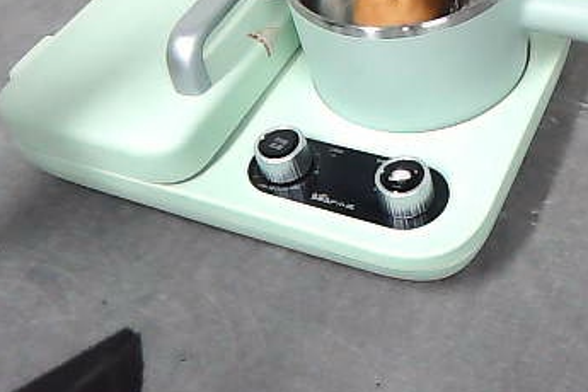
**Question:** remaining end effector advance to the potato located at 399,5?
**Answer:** 0.331 m

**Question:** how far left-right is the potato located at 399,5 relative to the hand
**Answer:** 0.006 m to the right

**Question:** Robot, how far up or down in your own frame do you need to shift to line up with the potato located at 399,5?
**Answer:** 0.001 m up

